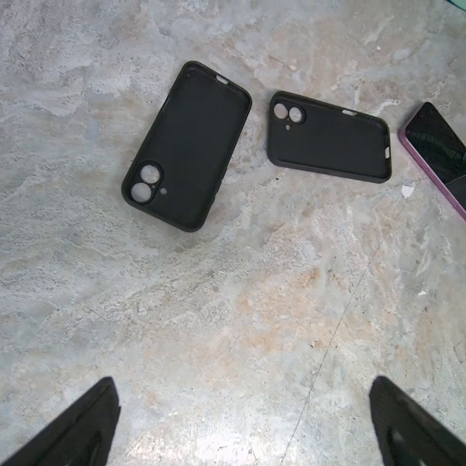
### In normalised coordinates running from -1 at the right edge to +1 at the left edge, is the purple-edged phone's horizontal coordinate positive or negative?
negative

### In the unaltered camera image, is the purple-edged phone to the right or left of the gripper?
right

